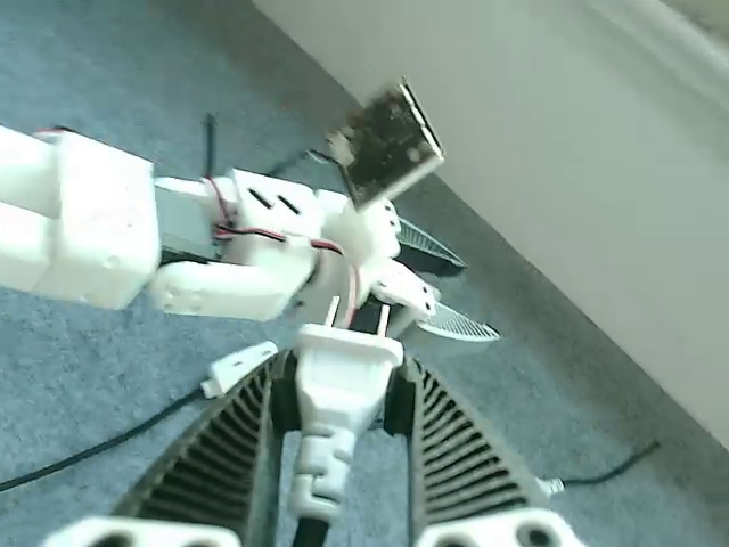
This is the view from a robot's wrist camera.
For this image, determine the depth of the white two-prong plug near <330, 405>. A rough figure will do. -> The distance between the lens and the white two-prong plug near <330, 405> is 0.11 m.
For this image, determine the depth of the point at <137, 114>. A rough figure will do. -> The distance between the lens and the point at <137, 114> is 0.47 m.
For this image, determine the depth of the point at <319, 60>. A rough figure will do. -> The distance between the lens and the point at <319, 60> is 0.62 m.
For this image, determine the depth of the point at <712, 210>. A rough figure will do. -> The distance between the lens and the point at <712, 210> is 0.45 m.
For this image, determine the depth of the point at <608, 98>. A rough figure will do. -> The distance between the lens and the point at <608, 98> is 0.46 m.
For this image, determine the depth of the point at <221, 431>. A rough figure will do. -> The distance between the lens and the point at <221, 431> is 0.10 m.
